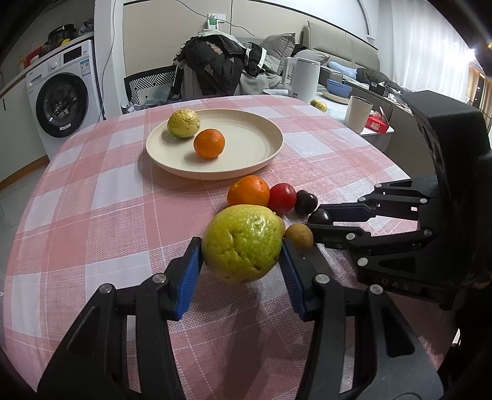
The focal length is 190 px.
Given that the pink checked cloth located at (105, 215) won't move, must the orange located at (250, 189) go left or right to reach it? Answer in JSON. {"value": "left"}
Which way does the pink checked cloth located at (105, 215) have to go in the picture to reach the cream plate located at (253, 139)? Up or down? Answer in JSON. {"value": "up"}
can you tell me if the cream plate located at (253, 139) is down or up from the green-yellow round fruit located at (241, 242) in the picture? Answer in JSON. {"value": "up"}
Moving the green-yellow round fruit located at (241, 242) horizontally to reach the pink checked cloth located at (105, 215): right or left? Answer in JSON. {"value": "left"}
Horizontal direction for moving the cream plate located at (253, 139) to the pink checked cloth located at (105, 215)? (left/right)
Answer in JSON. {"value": "left"}
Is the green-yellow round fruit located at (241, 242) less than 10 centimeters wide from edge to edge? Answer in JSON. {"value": true}
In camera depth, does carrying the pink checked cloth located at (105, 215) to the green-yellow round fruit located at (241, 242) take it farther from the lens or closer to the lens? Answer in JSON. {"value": "closer"}
